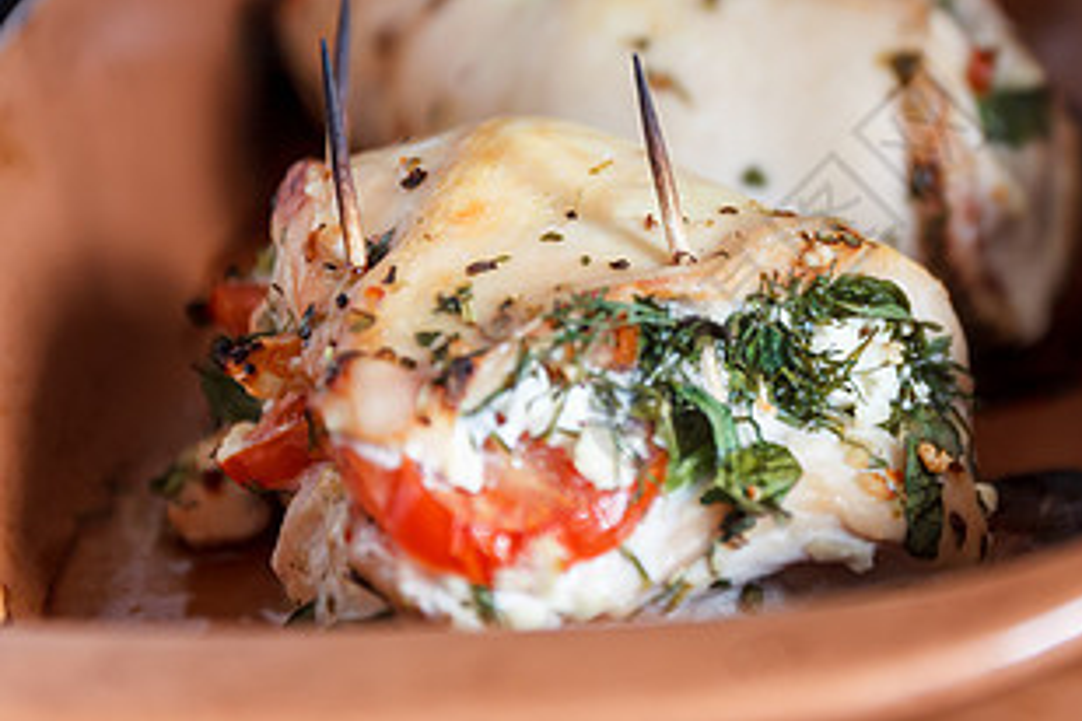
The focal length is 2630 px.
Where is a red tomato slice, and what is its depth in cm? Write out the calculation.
Pixel: (498, 509)
Endpoints: (365, 509), (649, 509)
Apparent size = 649 - 365 = 284 px
Real size ≈ 3.0 cm
Depth = focal length × real size / apparent size = 2630 × 3.0 / 284 = 27.8 cm
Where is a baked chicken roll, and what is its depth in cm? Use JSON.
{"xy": [730, 57], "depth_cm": 35.8}
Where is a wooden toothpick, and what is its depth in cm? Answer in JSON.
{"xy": [341, 134], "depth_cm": 31.2}
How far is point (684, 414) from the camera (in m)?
0.288
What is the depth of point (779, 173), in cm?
35.4
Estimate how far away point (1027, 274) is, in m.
0.372
